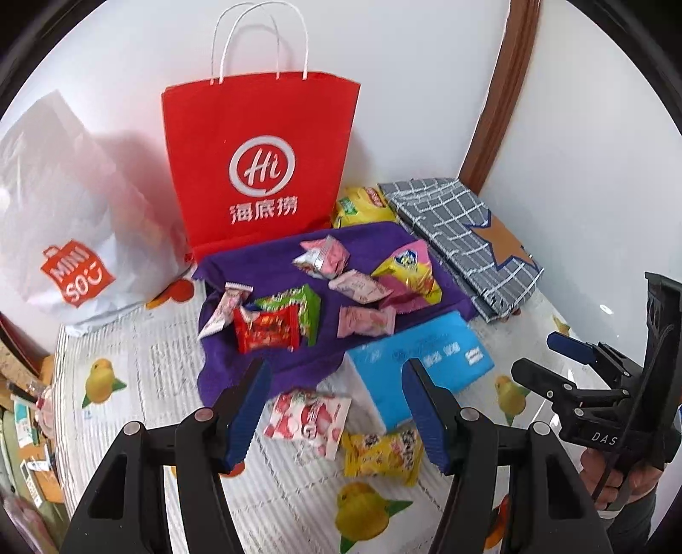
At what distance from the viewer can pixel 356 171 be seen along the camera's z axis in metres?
0.480

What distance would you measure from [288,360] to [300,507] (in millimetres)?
161

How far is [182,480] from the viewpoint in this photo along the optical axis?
0.045 m

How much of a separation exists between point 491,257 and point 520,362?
0.369m

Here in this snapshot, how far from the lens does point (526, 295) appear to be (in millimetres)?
394

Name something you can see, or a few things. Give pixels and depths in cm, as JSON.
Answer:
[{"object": "pink-white snack pack", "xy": [307, 417], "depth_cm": 22.8}, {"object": "purple cloth", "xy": [273, 264], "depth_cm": 37.8}]

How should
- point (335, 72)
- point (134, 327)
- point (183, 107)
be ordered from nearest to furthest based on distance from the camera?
point (183, 107), point (134, 327), point (335, 72)

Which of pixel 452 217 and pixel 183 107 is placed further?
pixel 452 217

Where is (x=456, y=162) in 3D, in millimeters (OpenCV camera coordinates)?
(321, -359, 582)

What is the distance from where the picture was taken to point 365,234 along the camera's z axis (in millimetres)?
431

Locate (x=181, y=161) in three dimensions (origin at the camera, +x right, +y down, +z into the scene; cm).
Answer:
(-17.4, -15.2, 22.8)

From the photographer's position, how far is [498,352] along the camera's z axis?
1.077 ft

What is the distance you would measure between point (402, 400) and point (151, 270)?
33.7 cm

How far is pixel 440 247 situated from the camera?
389mm

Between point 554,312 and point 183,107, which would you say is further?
point 554,312

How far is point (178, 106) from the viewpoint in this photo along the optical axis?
0.579 ft

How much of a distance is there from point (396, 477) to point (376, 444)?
0.061 metres

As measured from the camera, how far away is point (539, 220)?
0.485 m
